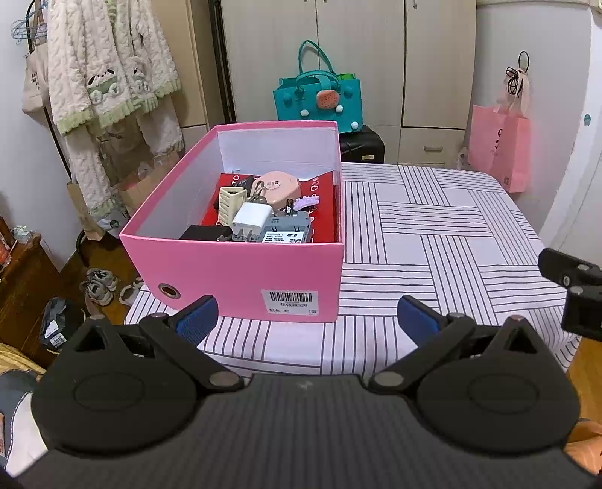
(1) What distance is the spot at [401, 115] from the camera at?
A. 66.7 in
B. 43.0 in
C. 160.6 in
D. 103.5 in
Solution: B
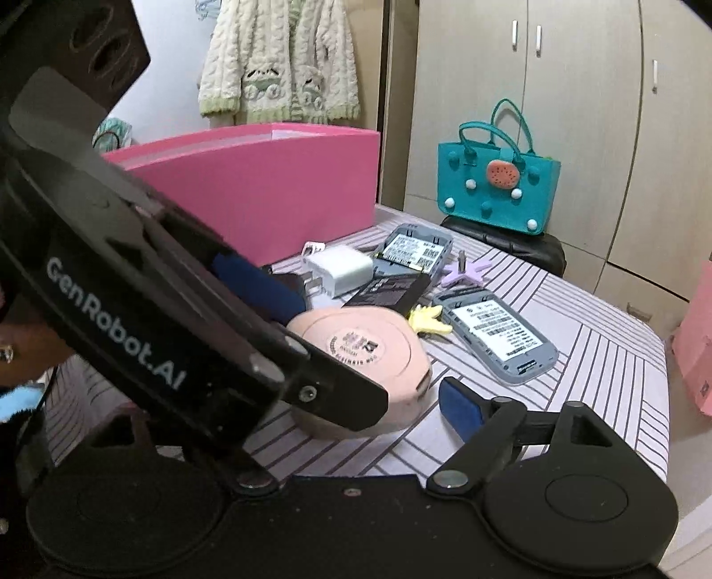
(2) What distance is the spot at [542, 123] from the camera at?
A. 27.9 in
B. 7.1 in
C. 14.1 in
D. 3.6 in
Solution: A
